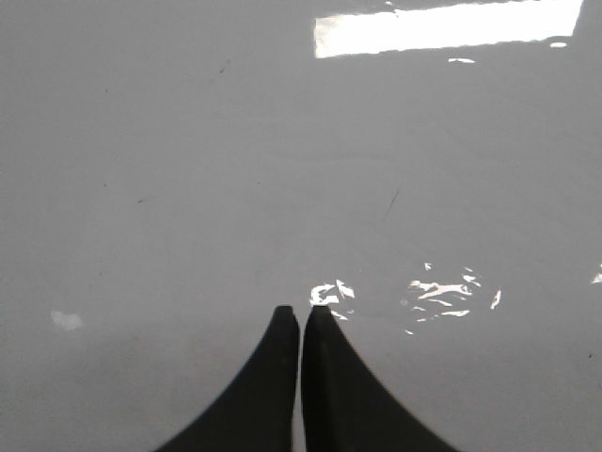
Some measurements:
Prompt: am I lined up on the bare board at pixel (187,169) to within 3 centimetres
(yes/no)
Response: No

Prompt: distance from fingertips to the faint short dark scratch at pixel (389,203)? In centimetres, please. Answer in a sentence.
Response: The separation between the fingertips and the faint short dark scratch at pixel (389,203) measures 11.4 centimetres.

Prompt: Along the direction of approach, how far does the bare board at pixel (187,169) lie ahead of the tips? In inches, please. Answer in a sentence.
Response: The along-axis distance from the fingertips to the bare board at pixel (187,169) works out to 4.5 inches.

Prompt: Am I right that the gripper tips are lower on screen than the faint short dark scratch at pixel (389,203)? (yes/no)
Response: Yes.

